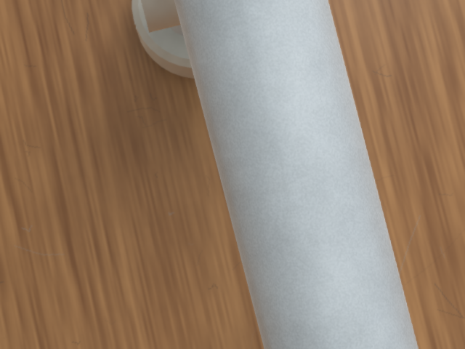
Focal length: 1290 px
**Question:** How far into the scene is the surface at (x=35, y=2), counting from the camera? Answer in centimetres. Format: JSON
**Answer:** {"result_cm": 79.2}

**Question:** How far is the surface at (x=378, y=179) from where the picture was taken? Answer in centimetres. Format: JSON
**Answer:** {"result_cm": 77.5}

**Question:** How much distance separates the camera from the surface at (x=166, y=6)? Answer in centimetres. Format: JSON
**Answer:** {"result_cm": 66.6}

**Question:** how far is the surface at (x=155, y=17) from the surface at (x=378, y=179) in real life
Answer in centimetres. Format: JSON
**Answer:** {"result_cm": 18.6}

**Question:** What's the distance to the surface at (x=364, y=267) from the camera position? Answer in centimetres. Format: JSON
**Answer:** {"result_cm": 37.5}

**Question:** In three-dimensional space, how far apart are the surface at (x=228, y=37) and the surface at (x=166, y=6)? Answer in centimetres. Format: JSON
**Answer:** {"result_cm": 29.6}

